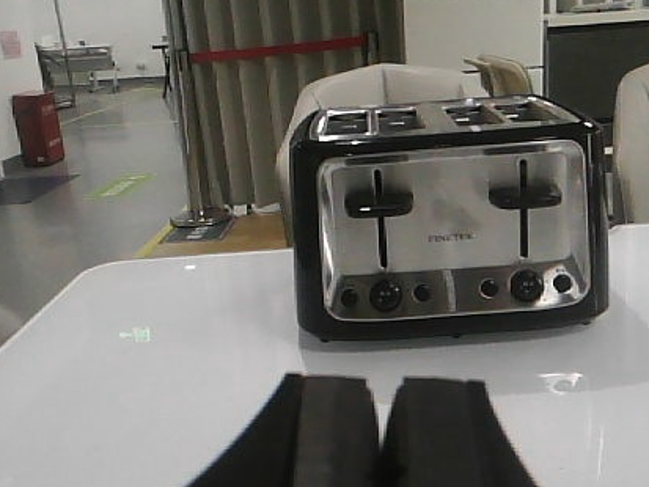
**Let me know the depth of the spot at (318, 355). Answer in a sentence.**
The depth of the spot at (318, 355) is 64.4 cm.

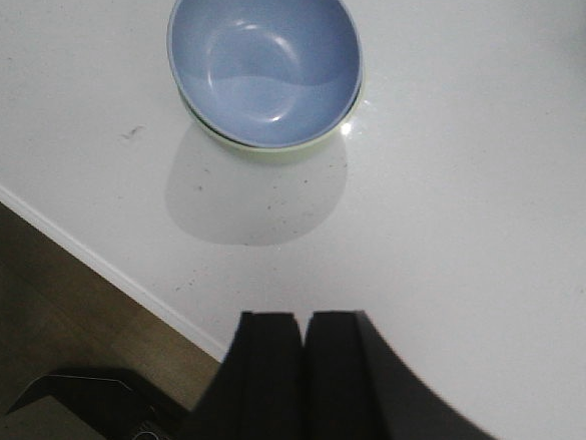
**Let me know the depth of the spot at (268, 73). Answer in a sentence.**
The depth of the spot at (268, 73) is 39.0 cm.

